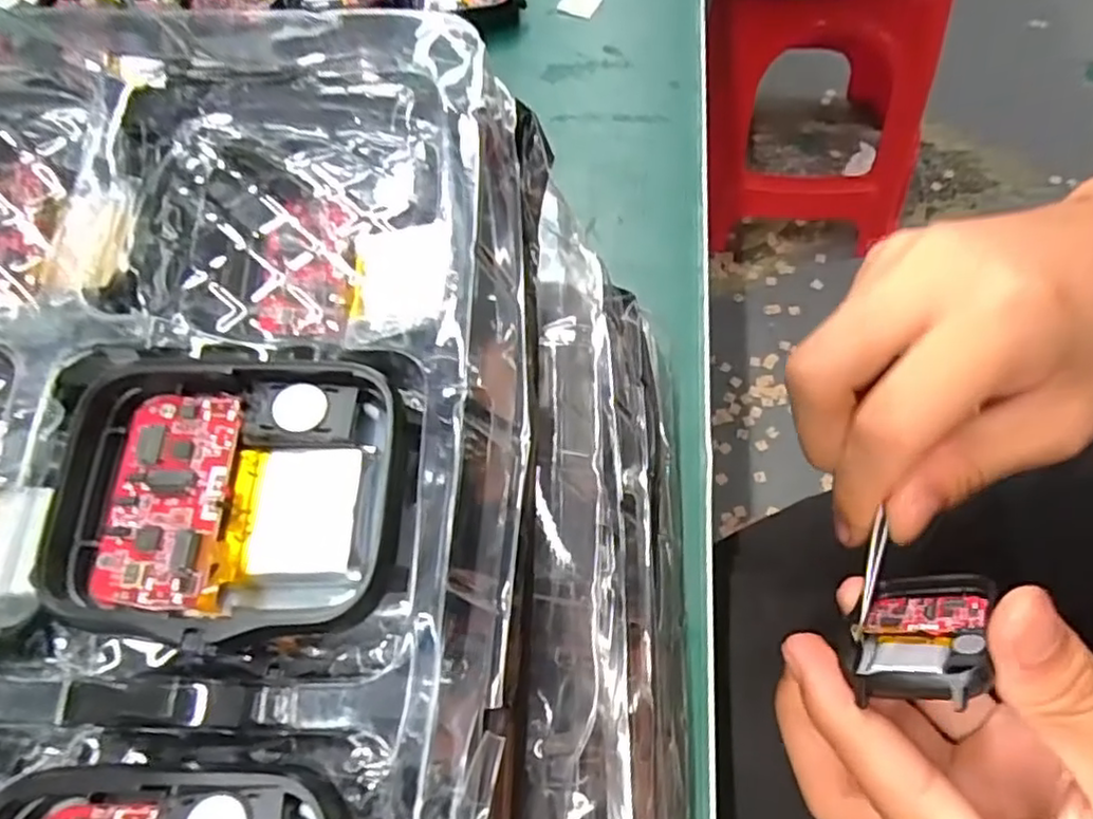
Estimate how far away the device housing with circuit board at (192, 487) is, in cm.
9.6
